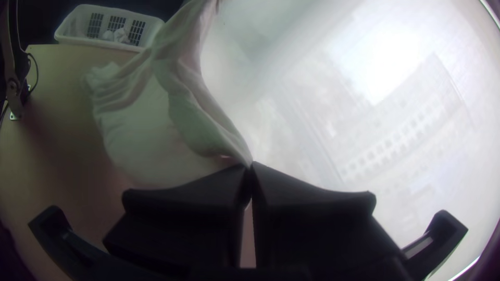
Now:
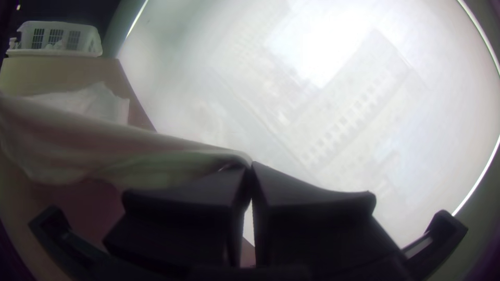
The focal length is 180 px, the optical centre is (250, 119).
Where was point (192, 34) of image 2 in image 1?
[272, 52]
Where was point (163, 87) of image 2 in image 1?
[234, 98]
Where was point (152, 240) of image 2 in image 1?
on the gripper
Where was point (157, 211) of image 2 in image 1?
on the gripper
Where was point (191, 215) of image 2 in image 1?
on the gripper
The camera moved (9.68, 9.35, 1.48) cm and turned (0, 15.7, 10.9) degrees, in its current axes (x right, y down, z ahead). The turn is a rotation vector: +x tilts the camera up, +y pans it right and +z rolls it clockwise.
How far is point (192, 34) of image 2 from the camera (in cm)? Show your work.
In image 1: (272, 52)
Lens distortion: too large to triangulate
Depth ~ 69.1 cm
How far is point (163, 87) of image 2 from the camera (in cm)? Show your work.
In image 1: (234, 98)
Lens distortion: too large to triangulate
Depth ~ 78.2 cm
